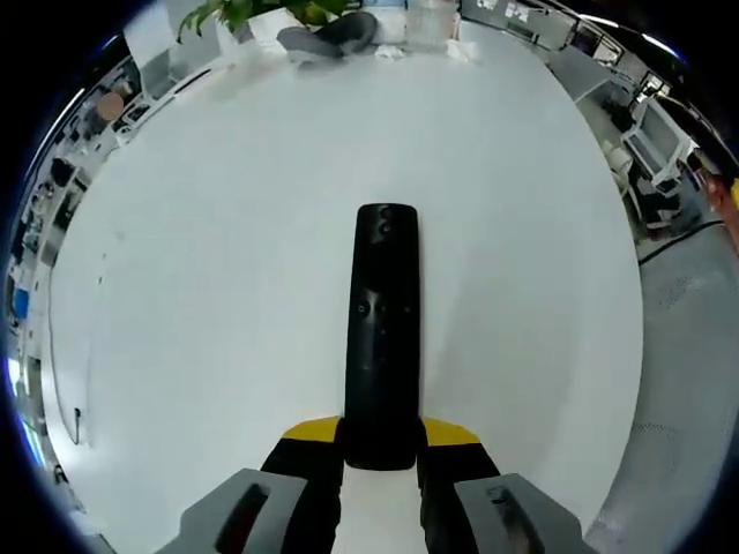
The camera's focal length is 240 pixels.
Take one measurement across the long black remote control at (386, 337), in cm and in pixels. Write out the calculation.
Real size ≈ 3.4 cm
Edges: (348, 336), (420, 338)
Apparent size = √((420 − 348)² + (338 − 336)²) = 72 px
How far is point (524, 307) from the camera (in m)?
0.140
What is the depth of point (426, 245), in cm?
14.9
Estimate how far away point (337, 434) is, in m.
0.090
